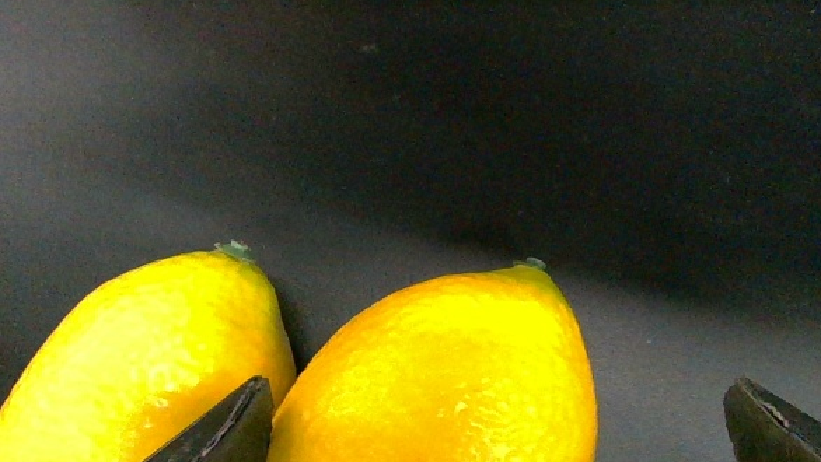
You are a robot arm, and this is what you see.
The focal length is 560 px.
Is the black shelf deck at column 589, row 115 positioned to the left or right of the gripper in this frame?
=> The answer is right.
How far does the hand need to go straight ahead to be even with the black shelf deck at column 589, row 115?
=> About 7.5 cm.
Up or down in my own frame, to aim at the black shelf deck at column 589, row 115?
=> Up from the camera's view.
